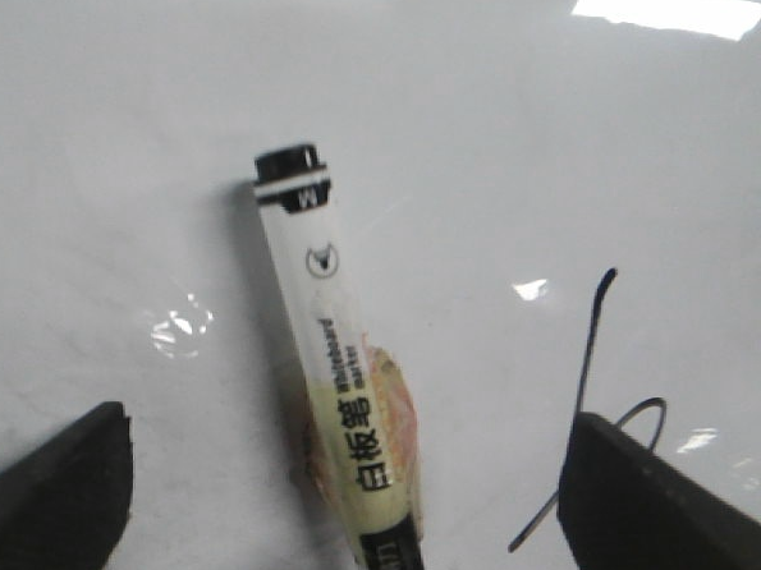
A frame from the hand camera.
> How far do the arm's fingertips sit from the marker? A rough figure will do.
approx. 0.02 m
